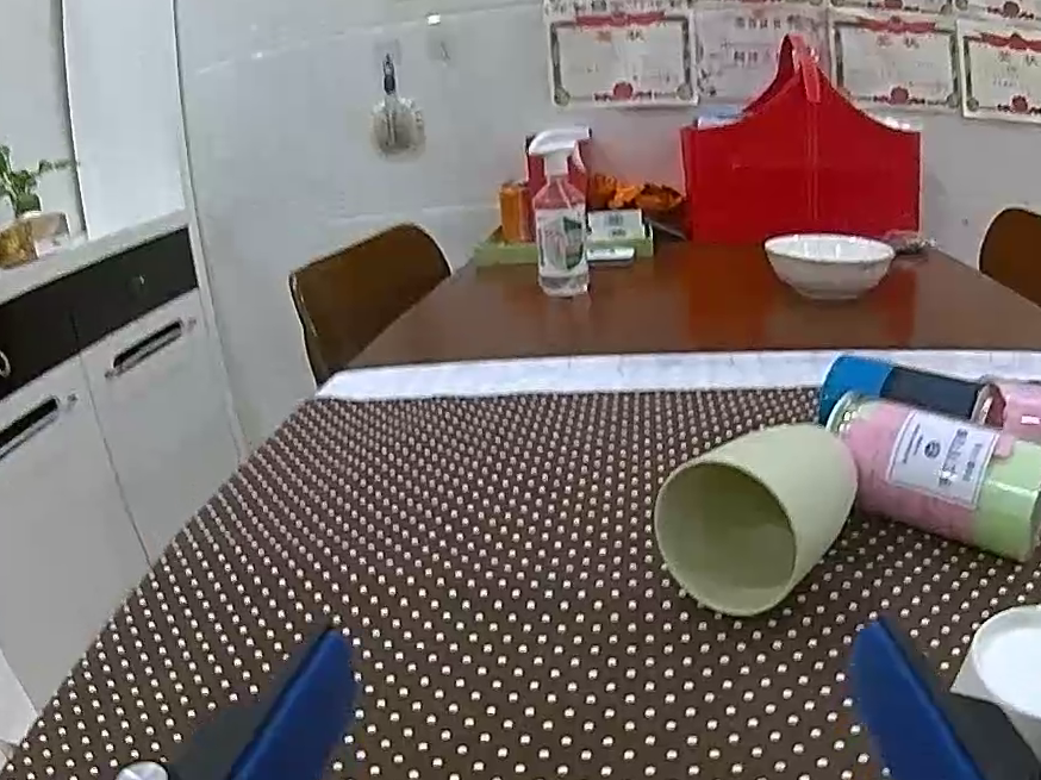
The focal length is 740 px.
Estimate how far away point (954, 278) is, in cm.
96.6
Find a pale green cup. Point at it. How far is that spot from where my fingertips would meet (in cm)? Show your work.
Where the fingertips would meet: at (597, 627), depth: about 13.1 cm
Pale green cup: at (748, 517), depth: about 38.1 cm
Forward = object depth - fingertip depth = 38.1 - 13.1 = 25.0 cm
Right of the fingertips: about 7.9 cm
Down from the fingertips: about 0.8 cm
Total distance = sqrt(forward^2 + right^2 + down^2) = sqrt(25.0^2 + 7.9^2 + 0.8^2) = 26.2 cm
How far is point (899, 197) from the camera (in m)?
1.16
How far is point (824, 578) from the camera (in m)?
0.37
